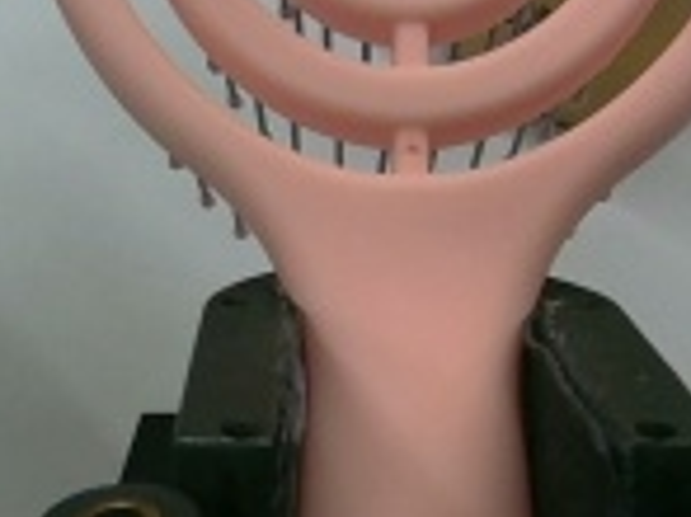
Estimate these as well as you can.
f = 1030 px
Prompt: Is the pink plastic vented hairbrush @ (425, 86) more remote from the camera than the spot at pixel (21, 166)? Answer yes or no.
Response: no

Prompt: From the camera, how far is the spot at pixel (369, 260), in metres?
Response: 0.096 m

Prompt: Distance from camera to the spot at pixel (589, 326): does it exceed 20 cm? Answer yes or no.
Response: no

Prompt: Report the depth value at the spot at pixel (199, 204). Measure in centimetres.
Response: 27.9 cm

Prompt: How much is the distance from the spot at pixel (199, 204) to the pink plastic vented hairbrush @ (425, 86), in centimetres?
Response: 18.7 cm

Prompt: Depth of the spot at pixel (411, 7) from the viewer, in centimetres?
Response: 10.1 cm

